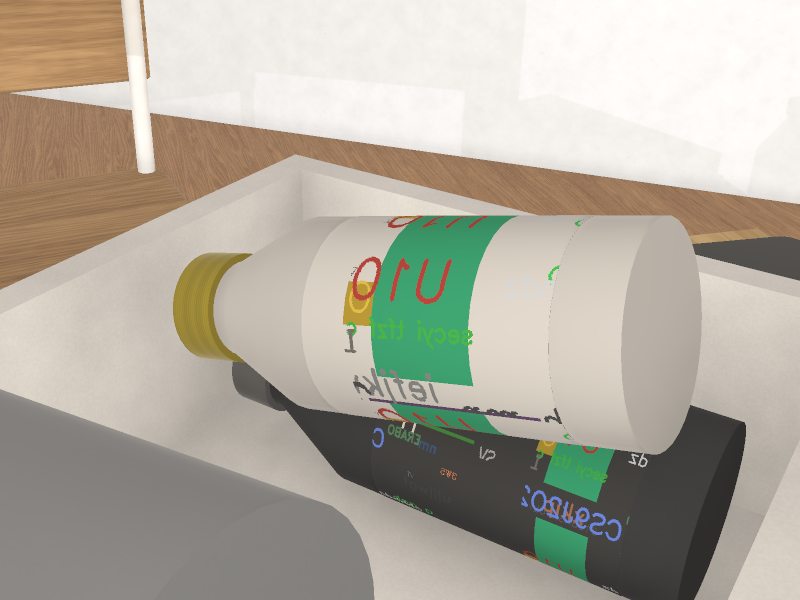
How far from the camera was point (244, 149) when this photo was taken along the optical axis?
3.111 meters

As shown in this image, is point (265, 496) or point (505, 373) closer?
point (265, 496)

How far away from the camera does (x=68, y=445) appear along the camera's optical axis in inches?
5.94

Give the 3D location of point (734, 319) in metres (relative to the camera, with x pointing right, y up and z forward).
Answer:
(0.093, -0.005, 0.278)

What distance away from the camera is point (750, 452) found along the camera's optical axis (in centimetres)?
29.1

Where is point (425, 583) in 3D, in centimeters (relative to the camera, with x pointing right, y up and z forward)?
(0.7, -7.6, 26.9)

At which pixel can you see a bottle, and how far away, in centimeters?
(466,322), 20.6 centimeters

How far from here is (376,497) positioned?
0.300 m

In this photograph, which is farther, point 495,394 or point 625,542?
point 625,542

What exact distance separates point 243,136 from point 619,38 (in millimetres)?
1215

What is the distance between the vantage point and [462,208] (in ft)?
1.028

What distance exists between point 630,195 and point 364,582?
2798 mm

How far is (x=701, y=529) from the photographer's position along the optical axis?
241 millimetres

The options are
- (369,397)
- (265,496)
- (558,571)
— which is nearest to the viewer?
(265,496)

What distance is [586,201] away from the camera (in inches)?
110.60

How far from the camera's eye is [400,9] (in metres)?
2.964

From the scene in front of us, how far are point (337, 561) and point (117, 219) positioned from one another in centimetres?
139.7

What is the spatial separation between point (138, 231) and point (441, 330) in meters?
0.121
